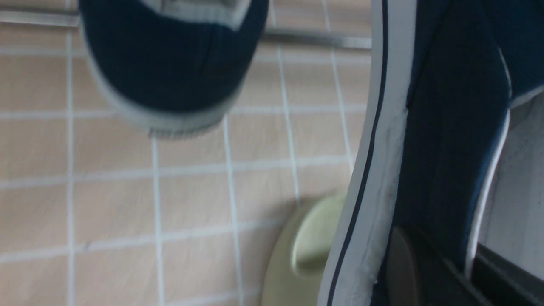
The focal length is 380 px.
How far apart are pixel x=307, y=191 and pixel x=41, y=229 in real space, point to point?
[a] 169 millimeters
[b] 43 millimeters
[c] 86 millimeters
[a] 169 millimeters
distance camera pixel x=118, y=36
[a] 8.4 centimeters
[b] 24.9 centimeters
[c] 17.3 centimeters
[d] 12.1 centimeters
[d] 12.1 centimeters
